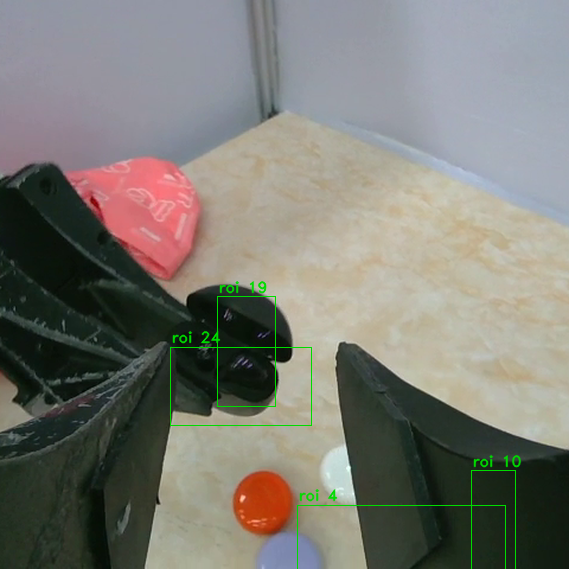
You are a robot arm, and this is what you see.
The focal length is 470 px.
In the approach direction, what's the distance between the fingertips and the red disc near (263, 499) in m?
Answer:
0.028
